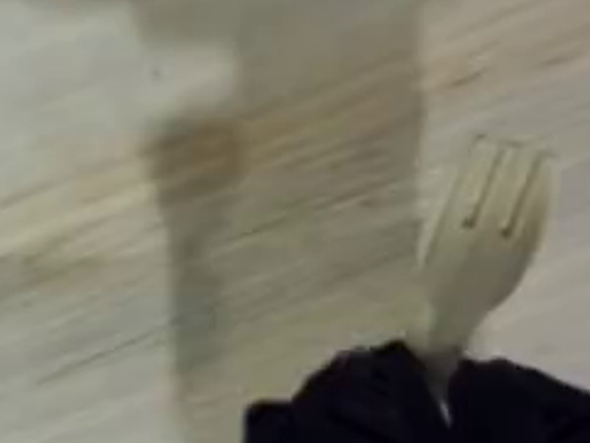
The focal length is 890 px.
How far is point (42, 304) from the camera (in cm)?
30.6
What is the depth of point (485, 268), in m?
0.199
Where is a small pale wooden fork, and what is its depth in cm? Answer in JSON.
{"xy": [490, 219], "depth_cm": 19.7}
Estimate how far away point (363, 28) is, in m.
0.287
